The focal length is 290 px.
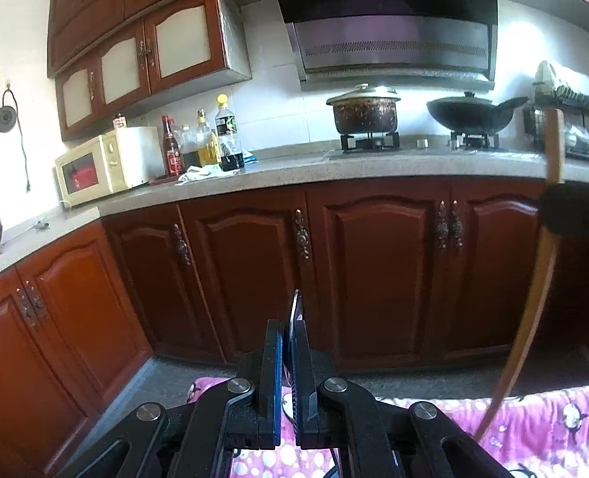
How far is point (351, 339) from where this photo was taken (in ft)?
3.036

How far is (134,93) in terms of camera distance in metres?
1.022

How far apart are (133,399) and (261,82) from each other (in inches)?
60.37

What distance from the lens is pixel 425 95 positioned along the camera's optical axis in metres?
1.068

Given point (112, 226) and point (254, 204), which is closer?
point (254, 204)

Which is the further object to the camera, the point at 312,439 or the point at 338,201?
the point at 338,201

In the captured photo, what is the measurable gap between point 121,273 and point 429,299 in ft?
3.754

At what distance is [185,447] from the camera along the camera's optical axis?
48 mm

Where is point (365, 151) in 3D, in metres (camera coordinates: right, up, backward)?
(0.223, 0.276, -0.861)

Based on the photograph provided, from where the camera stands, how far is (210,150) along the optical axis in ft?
3.473

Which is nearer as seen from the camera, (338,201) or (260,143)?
(338,201)

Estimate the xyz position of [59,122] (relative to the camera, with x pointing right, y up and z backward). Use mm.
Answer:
(-1304, 699, -1129)

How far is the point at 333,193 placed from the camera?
0.759 meters

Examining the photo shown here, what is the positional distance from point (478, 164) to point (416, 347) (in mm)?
629

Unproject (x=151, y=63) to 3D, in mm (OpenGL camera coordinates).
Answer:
(-598, 770, -962)

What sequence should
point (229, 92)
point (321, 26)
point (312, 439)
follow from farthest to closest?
point (229, 92)
point (321, 26)
point (312, 439)

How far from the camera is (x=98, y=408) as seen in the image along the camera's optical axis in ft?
2.568

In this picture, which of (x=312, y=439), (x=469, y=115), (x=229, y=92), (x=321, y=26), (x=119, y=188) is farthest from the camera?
(x=229, y=92)

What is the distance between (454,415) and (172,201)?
896 millimetres

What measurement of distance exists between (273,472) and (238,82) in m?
1.404

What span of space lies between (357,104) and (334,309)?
0.651 m

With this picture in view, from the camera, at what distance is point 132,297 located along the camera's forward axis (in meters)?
1.057

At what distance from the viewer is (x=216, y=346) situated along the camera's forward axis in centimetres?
105.9
